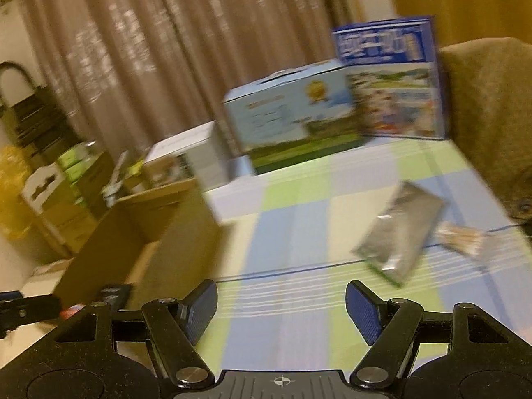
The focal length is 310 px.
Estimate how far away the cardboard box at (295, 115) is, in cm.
69.7
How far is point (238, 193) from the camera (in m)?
0.710
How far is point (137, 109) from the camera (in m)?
1.620
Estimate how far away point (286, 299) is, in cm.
43.2
